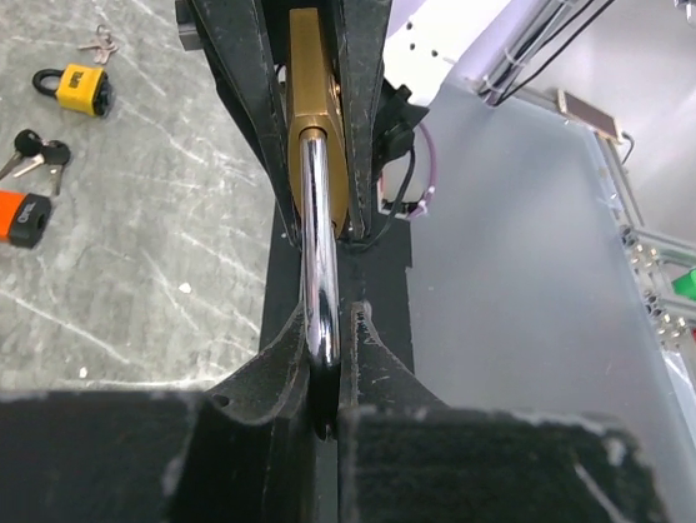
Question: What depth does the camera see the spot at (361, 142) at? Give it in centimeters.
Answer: 15.3 cm

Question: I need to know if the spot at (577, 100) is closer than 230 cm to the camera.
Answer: yep

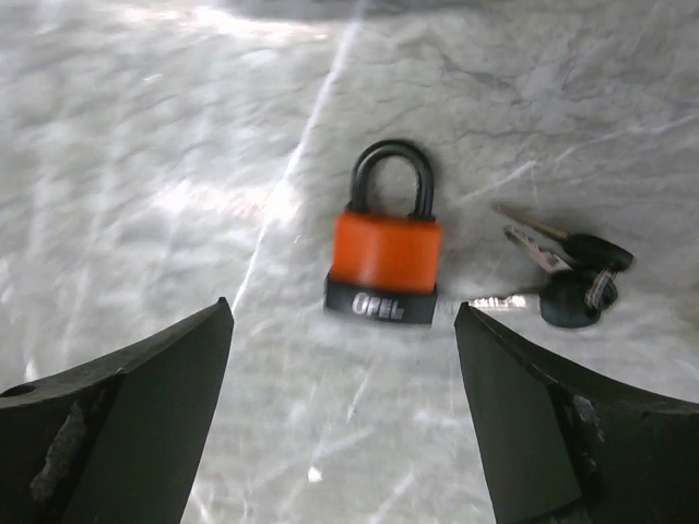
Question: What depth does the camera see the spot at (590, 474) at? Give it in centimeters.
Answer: 6.3 cm

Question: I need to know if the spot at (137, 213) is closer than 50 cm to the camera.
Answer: yep

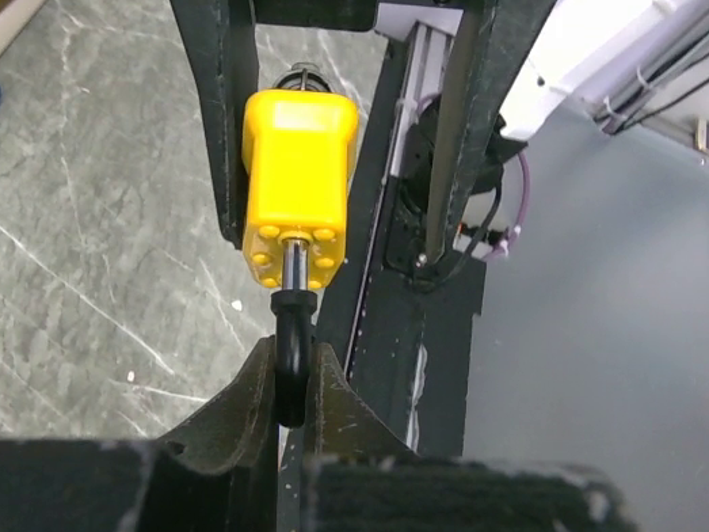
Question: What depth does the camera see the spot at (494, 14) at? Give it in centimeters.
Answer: 12.5 cm

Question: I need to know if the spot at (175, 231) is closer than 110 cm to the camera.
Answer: yep

